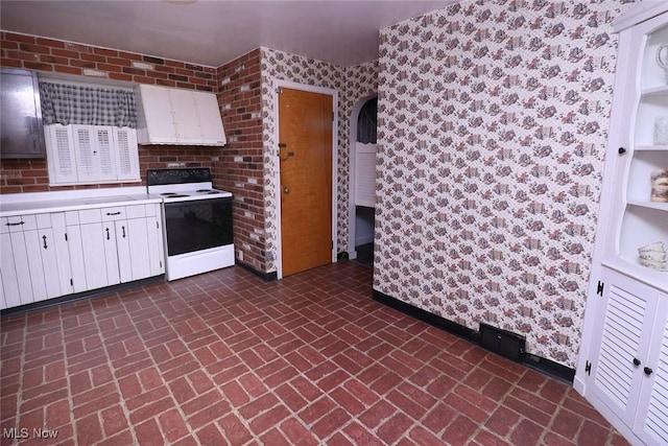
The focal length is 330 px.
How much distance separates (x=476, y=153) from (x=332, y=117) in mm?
2207

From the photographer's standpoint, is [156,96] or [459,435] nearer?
[459,435]

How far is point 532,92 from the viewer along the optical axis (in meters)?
2.12

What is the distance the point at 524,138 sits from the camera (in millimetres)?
2184

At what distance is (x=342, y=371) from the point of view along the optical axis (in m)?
2.27

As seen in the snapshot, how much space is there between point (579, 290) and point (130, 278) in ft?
13.2

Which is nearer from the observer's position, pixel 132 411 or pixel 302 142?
pixel 132 411

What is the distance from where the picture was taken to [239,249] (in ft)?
13.9

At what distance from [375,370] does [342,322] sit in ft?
2.29

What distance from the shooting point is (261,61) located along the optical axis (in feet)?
11.3

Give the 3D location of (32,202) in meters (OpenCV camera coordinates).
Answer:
(-3.00, -0.21, 3.28)

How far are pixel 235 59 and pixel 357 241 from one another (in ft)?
9.99

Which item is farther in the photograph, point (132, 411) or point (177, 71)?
point (177, 71)

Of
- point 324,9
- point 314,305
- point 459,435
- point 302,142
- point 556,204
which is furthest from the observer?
point 302,142

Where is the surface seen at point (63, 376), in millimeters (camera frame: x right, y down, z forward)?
(-1802, 1021, 2195)

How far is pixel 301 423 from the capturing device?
1822mm

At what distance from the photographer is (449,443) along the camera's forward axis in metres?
1.70

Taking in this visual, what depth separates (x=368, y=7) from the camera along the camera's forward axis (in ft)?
8.13

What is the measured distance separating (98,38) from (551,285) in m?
4.39

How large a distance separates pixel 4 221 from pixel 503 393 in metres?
4.06

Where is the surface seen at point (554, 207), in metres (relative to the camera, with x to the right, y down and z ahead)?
(1.40, -0.10, 2.10)

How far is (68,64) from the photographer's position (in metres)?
3.29

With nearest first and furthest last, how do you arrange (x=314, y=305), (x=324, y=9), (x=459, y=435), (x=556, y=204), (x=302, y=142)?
1. (x=459, y=435)
2. (x=556, y=204)
3. (x=324, y=9)
4. (x=314, y=305)
5. (x=302, y=142)
